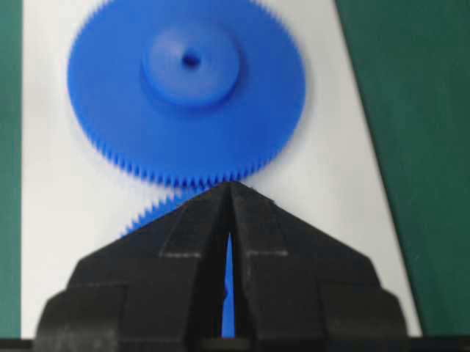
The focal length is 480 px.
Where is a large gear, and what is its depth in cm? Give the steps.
Position in the image: (187, 88)
Edges: (69, 93), (304, 93)
Size in the image = 304 - 69 = 235 px
Real size ≈ 15.6 cm
Distance = focal length × real size / size in the image = 480 × 15.6 / 235 = 31.9 cm
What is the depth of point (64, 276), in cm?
27.8
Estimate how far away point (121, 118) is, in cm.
30.2
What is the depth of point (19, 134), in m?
0.309
